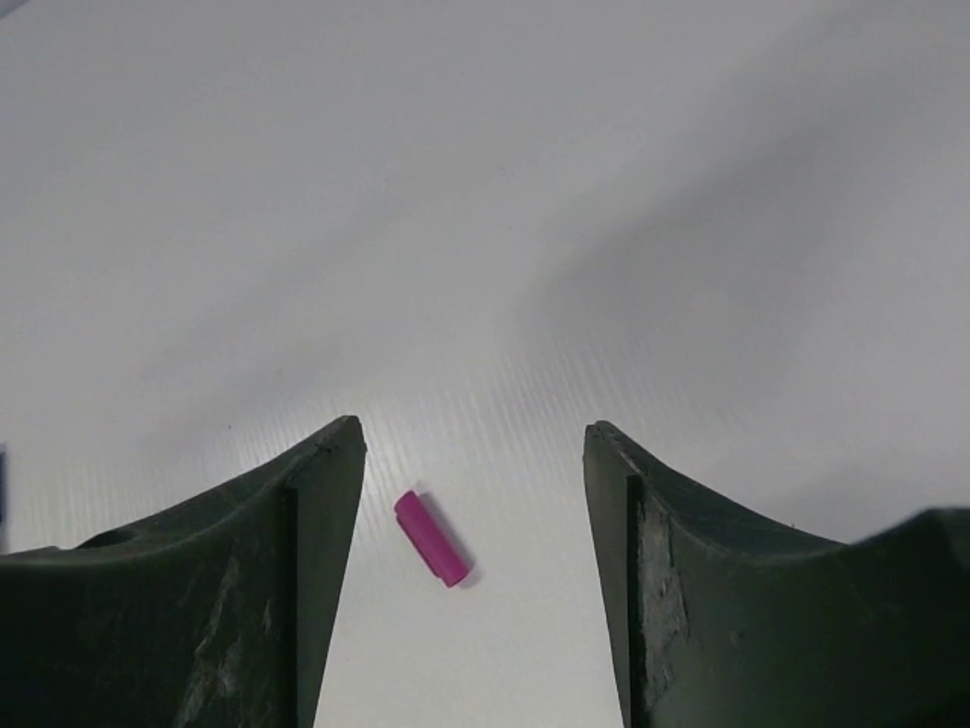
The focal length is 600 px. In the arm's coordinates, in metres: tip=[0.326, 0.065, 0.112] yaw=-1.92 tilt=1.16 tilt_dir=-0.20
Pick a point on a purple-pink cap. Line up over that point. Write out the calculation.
Purple-pink cap: pixel (432, 545)
Where the gripper would land: (570, 460)
Gap right in the image ≈ -0.057 m
Gap up in the image ≈ -0.034 m
Image right, in the arm's axes = (cos(yaw), sin(yaw)) = (cos(-1.92), sin(-1.92)) = (-0.342, -0.940)
Image up, in the arm's axes = (-sin(yaw), cos(yaw)) = (0.940, -0.342)
Move = gap right × image right + gap up × image up = -0.057 × (-0.342, -0.940) + (-0.034) × (0.940, -0.342) = (-0.012, 0.065) m
New position = tip + move = (0.326, 0.065) + (-0.012, 0.065) = (0.314, 0.130) m
Distance to move = √((-0.012)² + 0.065²) = 0.066 m
Already lined up (within 0.02 m)? 0.066 ≥ 0.02, so no
